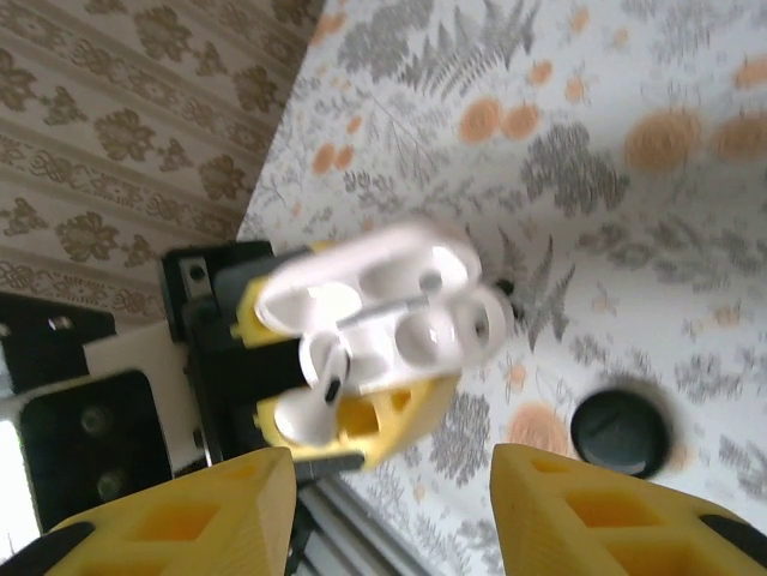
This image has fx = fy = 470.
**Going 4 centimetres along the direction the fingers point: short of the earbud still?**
No.

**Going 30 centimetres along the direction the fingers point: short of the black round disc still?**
No.

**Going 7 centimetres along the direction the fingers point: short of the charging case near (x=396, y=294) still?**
No.

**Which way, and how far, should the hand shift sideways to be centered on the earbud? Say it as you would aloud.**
Left two centimetres.

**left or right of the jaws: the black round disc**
Right.

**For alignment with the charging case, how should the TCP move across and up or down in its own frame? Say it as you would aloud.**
Right zero centimetres, then up two centimetres.

